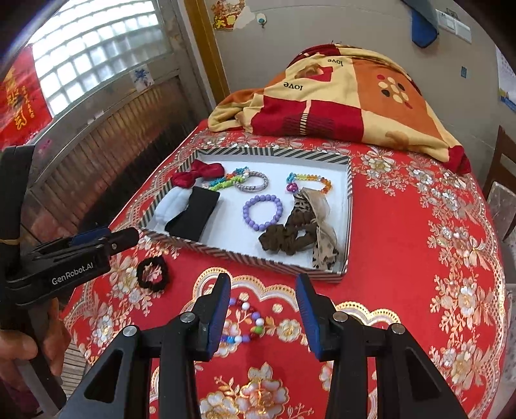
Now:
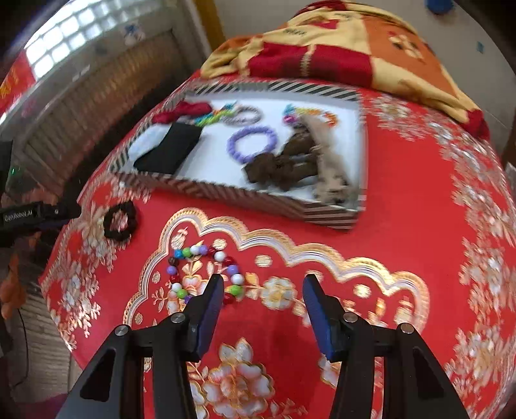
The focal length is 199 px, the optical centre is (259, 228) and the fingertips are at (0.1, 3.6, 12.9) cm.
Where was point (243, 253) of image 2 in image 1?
[262, 303]
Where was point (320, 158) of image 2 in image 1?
[317, 229]
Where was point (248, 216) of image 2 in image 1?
[264, 275]
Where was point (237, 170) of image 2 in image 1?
[252, 237]
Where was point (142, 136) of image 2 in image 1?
[166, 198]
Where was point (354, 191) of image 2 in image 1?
[342, 257]
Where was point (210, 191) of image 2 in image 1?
[235, 257]
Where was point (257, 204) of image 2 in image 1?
[271, 267]
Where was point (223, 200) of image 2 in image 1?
[244, 263]
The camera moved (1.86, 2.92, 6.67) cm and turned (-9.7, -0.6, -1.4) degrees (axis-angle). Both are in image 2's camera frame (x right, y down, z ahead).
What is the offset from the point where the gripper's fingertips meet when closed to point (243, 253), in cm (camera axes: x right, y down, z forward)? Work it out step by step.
Same point in image 1: (262, 303)
Lens distortion: small
Corrected for the turn = (262, 303) rotated by (9.7, 0.6, 1.4) degrees = (263, 267)
Parallax in x = 263 - 243 = 20 px
Pixels from centre = 263 - 259 = 4 px
Depth = (focal length * move right - pixels from centre * move ahead) / parallax = (199 * 1.86 - 4 * 6.67) / 20 = (370.14 - 26.68) / 20 = 343.46 / 20 = 17.2 cm
Right of the camera = (x - centre x) * depth / focal length = (243 - 259) * 17.2 / 199 = -1.4 cm
Down from the camera = (y - centre y) * depth / focal length = (253 - 228) * 17.2 / 199 = 2.2 cm
From the fingertips = (right, down, depth) - fingertips = (-1.4, 2.2, 17.2) - (0.1, 3.6, 12.9) = (-1.5, -1.4, 4.3) cm
Would closing now pinch that exact spot? no
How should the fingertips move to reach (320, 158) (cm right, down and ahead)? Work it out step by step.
Same point in image 1: (317, 229)
Lens distortion: too large to triangulate
Depth by eye: about 17.3 cm
Right of the camera: about 5.7 cm
Down from the camera: about -6.6 cm
From the fingertips = (right, down, depth) - fingertips = (5.7, -6.6, 17.3) - (0.1, 3.6, 12.9) = (5.6, -10.2, 4.4) cm
Would closing now pinch that exact spot? no
